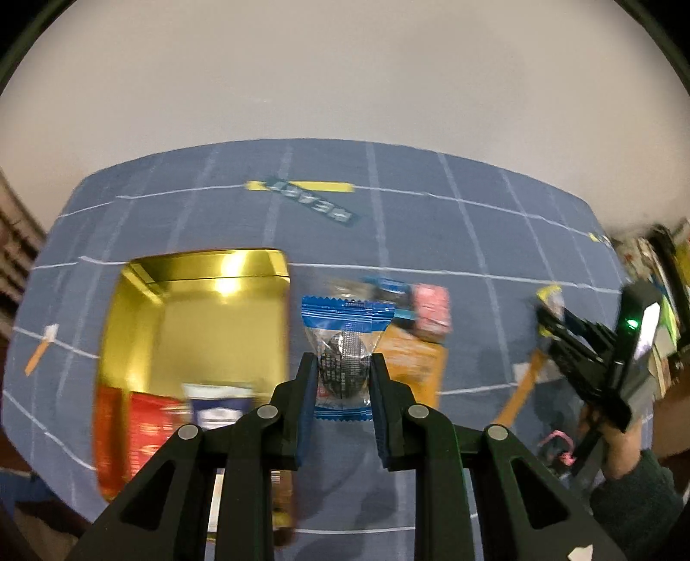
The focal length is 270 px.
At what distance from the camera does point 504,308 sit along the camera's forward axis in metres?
0.258

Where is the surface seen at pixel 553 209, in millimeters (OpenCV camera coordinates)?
(386, -154, 359)

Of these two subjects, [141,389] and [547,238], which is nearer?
[141,389]

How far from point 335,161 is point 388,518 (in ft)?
1.384

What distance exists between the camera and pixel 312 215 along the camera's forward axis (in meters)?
0.296

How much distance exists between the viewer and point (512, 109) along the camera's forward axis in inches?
11.34

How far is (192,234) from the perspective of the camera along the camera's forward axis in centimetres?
27.5

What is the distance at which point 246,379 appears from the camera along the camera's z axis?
0.207m

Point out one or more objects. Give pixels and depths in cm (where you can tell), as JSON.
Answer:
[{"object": "blue-edged clear snack packet", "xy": [345, 345]}, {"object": "open gold-lined toffee tin", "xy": [194, 319], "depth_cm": 22.7}]

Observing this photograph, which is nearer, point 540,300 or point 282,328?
point 282,328

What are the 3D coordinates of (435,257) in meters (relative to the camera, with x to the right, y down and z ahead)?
(0.102, -0.040, 0.281)

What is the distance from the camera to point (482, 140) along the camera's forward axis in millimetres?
351

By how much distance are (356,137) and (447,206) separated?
186mm

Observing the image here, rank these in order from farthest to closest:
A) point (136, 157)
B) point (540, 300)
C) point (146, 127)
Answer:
point (136, 157) > point (146, 127) > point (540, 300)

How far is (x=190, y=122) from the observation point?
0.321 m

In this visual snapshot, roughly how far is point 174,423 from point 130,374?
0.250 ft

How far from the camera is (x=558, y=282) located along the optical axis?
28.3cm

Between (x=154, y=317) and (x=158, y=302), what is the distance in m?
0.017
